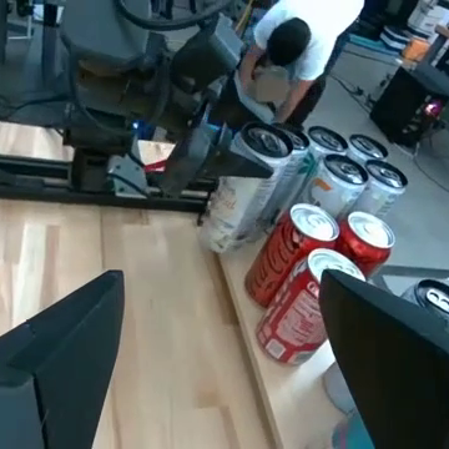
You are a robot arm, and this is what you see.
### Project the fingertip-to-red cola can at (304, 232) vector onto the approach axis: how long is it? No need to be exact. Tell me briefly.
Still 277 mm.

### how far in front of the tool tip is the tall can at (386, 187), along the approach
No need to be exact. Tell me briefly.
Approx. 350 mm.

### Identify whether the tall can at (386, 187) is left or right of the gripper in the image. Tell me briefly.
right

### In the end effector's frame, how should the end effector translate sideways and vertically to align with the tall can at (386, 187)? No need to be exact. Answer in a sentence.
Move 209 mm to the right and 70 mm down.

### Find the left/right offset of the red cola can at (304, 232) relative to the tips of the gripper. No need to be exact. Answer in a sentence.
It comes to 100 mm to the right.

